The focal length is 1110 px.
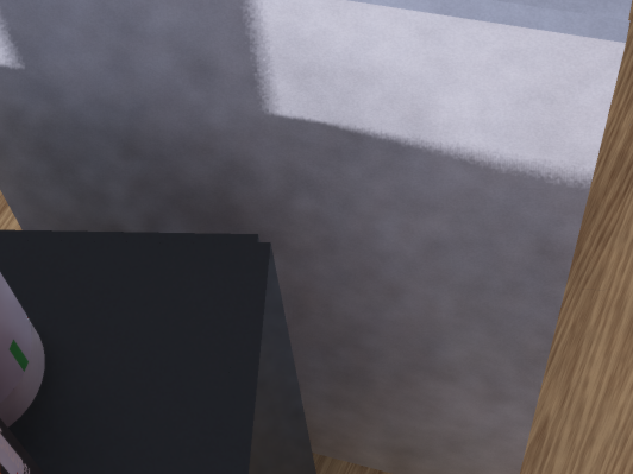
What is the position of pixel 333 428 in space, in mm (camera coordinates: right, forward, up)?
(10, 652, -111)

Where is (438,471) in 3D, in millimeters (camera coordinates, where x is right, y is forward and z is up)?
(71, 662, -138)

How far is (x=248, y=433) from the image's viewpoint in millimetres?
336

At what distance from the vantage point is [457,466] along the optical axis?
64.6cm

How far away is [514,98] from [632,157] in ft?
1.541

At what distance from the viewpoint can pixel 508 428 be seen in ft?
1.900

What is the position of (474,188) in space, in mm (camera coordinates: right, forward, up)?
(57, 406, 18)

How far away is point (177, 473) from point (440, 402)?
0.873 ft

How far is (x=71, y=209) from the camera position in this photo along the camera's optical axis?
1.676ft

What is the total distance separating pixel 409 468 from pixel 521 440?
10.4cm

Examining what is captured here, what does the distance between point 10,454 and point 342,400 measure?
352mm

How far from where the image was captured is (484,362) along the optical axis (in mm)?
523

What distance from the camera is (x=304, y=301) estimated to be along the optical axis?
1.714ft

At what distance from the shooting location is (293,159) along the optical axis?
423 millimetres

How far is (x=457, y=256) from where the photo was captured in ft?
1.473

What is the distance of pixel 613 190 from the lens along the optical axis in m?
0.785
